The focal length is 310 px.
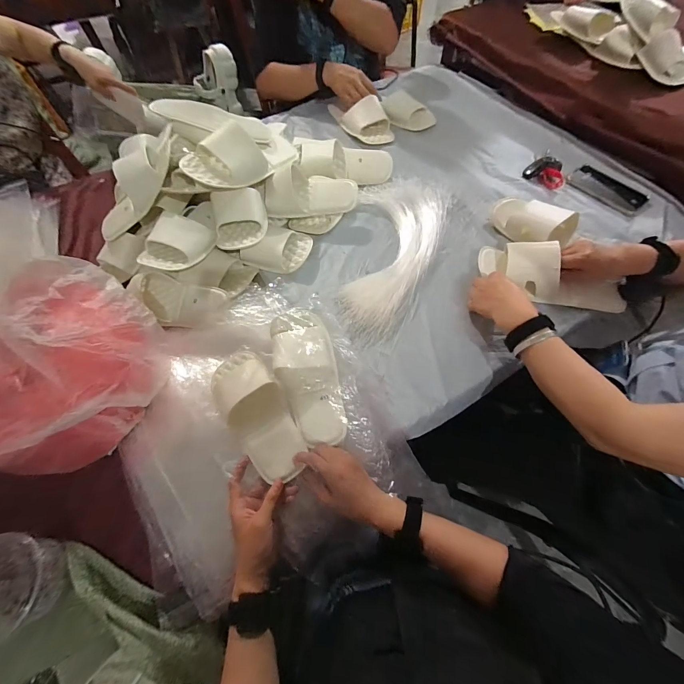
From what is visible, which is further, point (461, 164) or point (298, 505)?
point (461, 164)

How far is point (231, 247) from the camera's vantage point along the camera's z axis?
584mm

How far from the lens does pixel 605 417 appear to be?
0.384m

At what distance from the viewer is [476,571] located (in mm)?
359

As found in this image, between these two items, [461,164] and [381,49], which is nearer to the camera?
[461,164]

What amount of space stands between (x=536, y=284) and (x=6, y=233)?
107.7cm

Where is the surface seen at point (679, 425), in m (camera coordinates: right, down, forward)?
(0.367, 0.091, 0.335)

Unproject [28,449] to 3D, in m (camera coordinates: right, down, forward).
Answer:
(-0.386, 0.132, 0.379)

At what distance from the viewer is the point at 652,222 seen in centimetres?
62.8

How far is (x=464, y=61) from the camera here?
0.960m

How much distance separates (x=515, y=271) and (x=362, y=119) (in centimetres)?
58.5

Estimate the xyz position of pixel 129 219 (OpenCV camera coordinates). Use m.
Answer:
(-0.421, -0.243, 0.611)

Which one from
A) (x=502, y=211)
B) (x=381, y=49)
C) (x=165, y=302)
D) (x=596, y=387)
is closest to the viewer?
(x=596, y=387)

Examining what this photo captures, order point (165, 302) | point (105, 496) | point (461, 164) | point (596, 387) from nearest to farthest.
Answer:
point (596, 387) < point (105, 496) < point (165, 302) < point (461, 164)

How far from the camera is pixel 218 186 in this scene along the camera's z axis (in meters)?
0.576

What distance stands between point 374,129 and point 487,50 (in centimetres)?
40.0

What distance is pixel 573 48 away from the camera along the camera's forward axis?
795 millimetres

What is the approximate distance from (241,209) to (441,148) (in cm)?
55.8

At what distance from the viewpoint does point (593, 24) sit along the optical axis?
73.5 cm

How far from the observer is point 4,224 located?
0.658 m

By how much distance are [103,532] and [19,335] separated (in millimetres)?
296

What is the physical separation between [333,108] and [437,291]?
2.181 feet

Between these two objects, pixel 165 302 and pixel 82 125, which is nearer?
pixel 165 302
